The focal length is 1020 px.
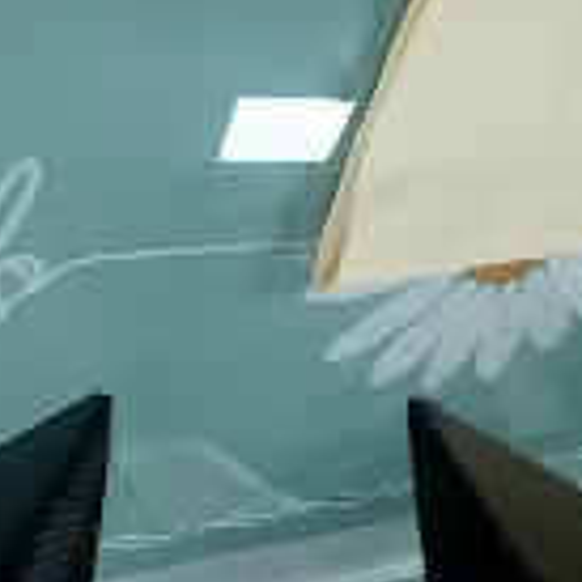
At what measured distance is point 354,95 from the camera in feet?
0.71

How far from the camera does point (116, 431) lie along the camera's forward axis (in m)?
0.27

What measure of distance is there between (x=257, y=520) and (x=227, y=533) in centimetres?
1.0

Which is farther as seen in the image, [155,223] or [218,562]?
[218,562]

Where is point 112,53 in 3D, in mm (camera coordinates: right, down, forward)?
(-33, -44, 188)

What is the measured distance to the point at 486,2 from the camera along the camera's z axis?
8.34 inches

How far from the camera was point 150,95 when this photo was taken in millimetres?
198

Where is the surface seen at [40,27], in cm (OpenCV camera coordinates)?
(-4.4, -4.7, 18.0)

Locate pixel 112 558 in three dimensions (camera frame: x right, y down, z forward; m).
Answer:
(-0.053, 0.080, 0.306)

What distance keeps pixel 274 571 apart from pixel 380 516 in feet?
0.13

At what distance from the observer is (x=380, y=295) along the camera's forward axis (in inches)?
10.42

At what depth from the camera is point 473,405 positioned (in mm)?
319

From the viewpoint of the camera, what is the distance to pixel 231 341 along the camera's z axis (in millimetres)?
257

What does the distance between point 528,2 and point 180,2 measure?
7.7cm

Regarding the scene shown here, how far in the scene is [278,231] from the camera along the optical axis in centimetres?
23.5

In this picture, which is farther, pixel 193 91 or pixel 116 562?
pixel 116 562

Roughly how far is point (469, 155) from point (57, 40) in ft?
0.34

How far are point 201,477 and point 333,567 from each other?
90 mm

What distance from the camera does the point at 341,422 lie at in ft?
0.98
